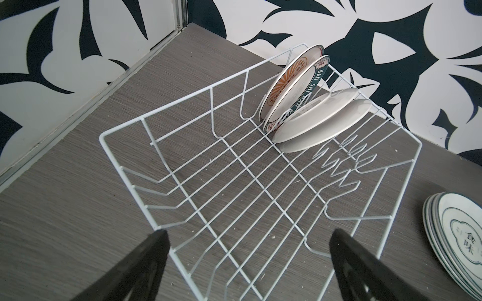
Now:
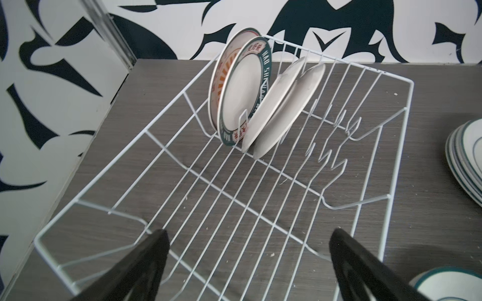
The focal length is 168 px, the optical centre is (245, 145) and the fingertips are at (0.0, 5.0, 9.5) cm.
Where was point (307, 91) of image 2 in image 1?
[350, 118]
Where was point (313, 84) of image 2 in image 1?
[357, 115]
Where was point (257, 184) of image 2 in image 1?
[276, 175]
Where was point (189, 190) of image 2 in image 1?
[217, 157]
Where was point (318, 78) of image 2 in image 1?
[364, 112]
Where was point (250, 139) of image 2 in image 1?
[288, 136]
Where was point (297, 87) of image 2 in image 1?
[340, 112]
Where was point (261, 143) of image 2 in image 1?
[292, 143]
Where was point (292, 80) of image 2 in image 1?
[343, 105]
